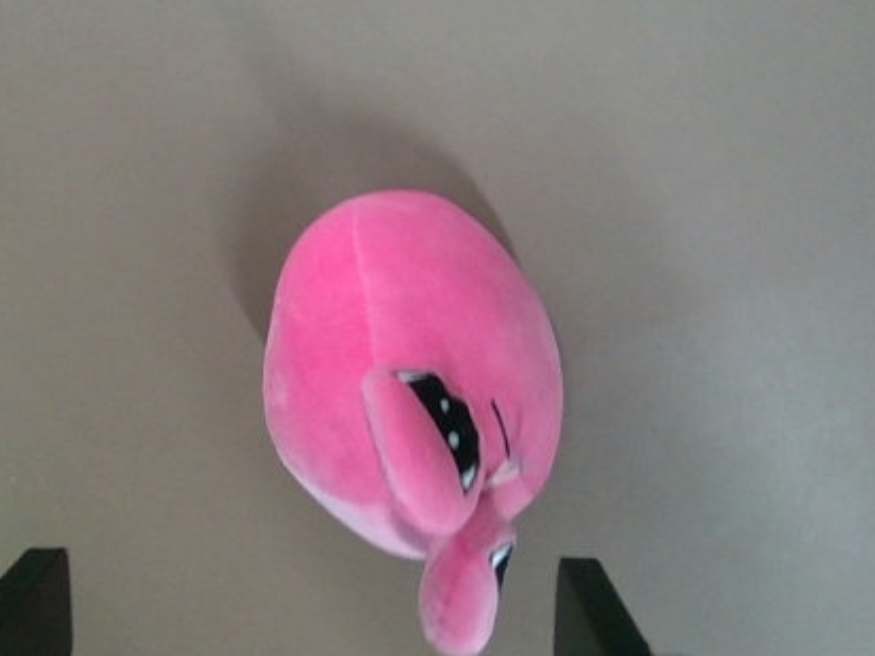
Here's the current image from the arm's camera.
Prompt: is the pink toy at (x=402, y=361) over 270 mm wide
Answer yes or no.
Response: No

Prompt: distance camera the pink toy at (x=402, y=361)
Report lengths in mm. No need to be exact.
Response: 337

